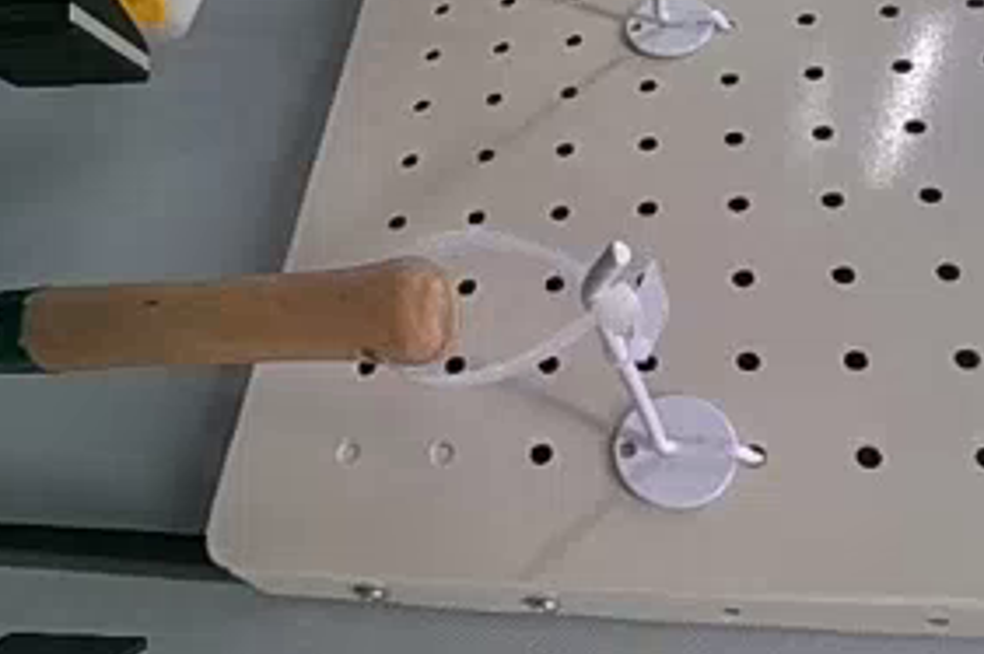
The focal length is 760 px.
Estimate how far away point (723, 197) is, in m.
0.246
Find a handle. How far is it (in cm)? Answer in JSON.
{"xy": [372, 313], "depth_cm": 13.5}
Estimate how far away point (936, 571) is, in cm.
18.1
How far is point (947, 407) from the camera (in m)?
0.200
